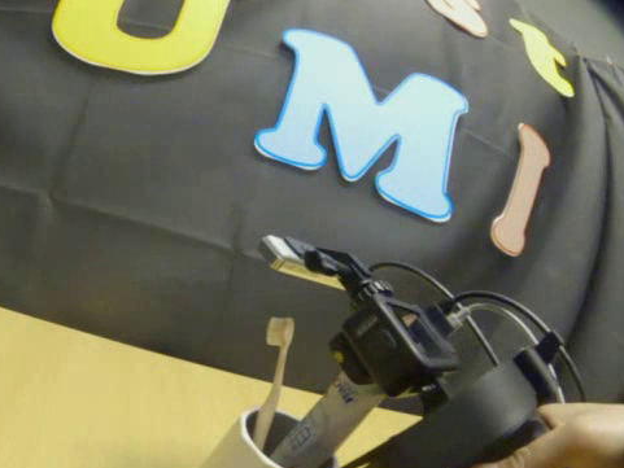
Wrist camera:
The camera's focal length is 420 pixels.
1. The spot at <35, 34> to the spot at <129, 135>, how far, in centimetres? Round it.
~31 cm.
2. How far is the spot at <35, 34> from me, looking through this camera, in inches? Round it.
~23 in.
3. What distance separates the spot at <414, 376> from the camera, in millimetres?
~238 mm.
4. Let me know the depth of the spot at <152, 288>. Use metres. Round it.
~0.69 m.
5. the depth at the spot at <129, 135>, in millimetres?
~664 mm.
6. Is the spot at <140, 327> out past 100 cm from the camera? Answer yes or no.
No.
